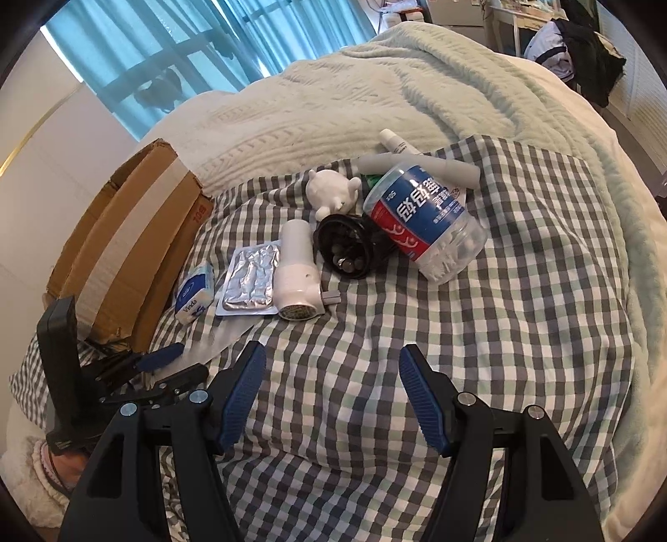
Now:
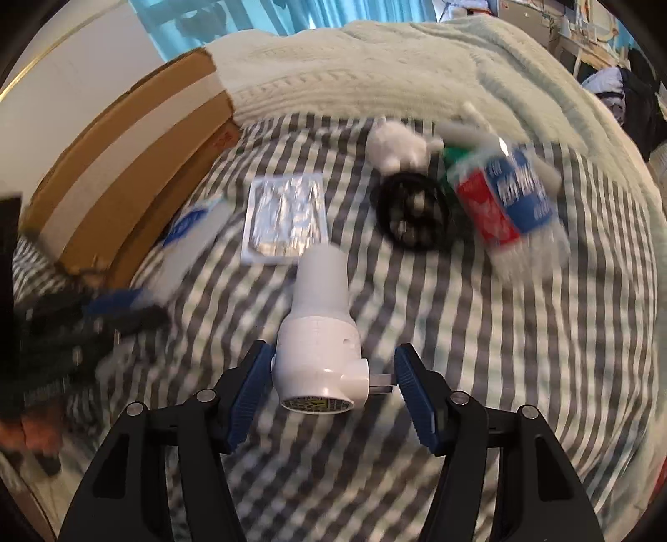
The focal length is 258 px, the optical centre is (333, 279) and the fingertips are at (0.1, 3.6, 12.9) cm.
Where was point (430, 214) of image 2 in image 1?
[359, 244]
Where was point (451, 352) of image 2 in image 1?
[390, 352]
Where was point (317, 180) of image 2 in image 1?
[277, 244]
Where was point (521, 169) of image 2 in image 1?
[414, 184]
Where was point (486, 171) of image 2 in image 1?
[383, 197]
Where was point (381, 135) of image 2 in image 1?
[313, 186]
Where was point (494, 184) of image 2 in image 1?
[391, 206]
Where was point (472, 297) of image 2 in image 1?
[407, 302]
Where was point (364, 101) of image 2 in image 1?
[301, 155]
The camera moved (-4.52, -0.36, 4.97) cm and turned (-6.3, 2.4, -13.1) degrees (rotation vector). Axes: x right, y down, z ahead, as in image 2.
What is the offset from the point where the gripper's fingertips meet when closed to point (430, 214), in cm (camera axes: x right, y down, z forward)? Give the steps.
In image 1: (359, 244)
Lens distortion: too large to triangulate
Depth by eye ≈ 16.2 cm
Right of the camera ≈ 6.5 cm
Down from the camera ≈ -4.4 cm
Offset = (right, down, depth) - fingertips = (6.5, -4.4, 16.2) - (0.1, 3.6, 12.9) = (6.4, -8.0, 3.3) cm
Between the fingers? no
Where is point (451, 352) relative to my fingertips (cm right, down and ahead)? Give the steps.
In image 1: (390, 352)
Lens distortion: too large to triangulate
Depth by eye ≈ 13.5 cm
Right of the camera ≈ 6.9 cm
Down from the camera ≈ 4.3 cm
Offset = (right, down, depth) - fingertips = (6.9, 4.3, 13.5) - (0.1, 3.6, 12.9) = (6.8, 0.7, 0.6) cm
Between the fingers? no
